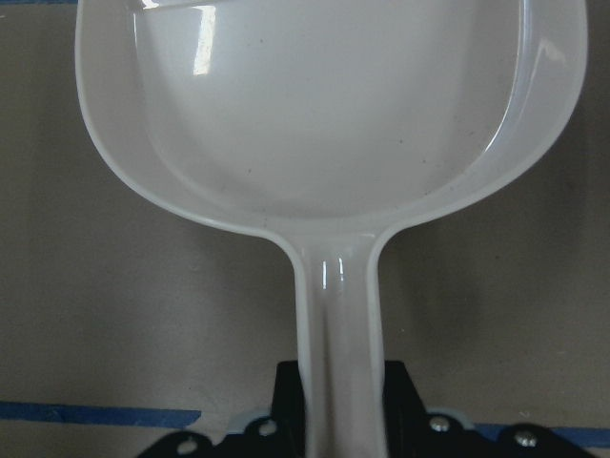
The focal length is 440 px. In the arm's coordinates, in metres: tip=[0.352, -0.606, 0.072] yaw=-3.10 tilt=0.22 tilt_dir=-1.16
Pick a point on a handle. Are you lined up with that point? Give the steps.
Handle: pixel (335, 269)
Where the gripper would land: (339, 388)
Offset right in the image ≈ 0.000 m
Offset up in the image ≈ 0.043 m
Image right, in the arm's axes = (cos(yaw), sin(yaw)) = (cos(-3.10), sin(-3.10)) = (-0.999, -0.042)
Image up, in the arm's axes = (-sin(yaw), cos(yaw)) = (0.042, -0.999)
Move = offset right · image right + offset up · image up = 0.000 · (-0.999, -0.042) + 0.043 · (0.042, -0.999) = (0.002, -0.043) m
Goal = tip + move = (0.352, -0.606) + (0.002, -0.043) = (0.354, -0.649) m
Distance to move = √(0.002² + (-0.043)²) = 0.043 m
Lined up (within 0.02 m)? 0.043 ≥ 0.02, so no
